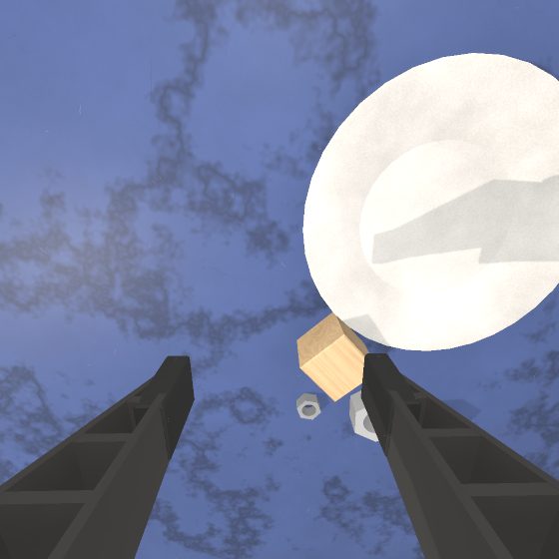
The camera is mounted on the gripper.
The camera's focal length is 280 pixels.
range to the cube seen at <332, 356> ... 164 mm
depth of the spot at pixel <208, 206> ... 171 mm
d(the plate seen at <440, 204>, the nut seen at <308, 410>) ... 170 mm
